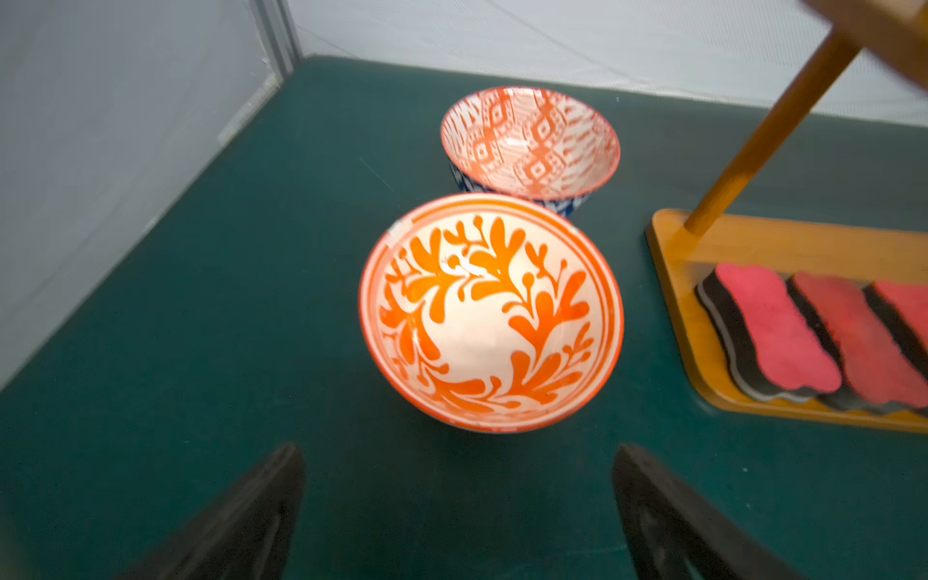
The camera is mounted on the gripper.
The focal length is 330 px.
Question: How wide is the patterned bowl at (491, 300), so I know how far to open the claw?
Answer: 11.1 cm

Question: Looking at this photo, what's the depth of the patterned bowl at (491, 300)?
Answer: 18.9 cm

